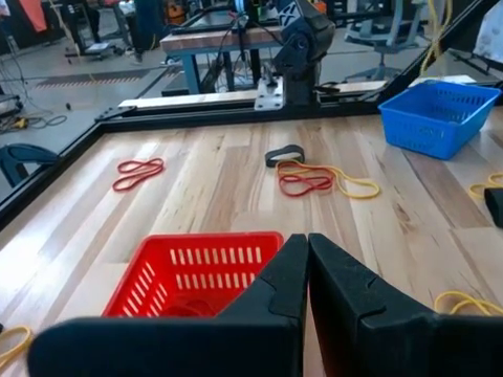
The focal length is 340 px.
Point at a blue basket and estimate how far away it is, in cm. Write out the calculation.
Location: (431, 134)
Edges: (382, 112), (482, 125)
Size in pixels = √((482 - 382)² + (125 - 112)²) = 101 px
Actual size ≈ 13.7 cm
Distance = focal length × actual size / size in pixels = 340 × 13.7 / 101 = 46.1 cm
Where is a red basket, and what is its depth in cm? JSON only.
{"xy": [191, 271], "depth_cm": 28.1}
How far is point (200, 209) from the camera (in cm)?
39.7
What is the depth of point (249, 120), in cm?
60.1
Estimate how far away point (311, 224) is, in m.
0.359
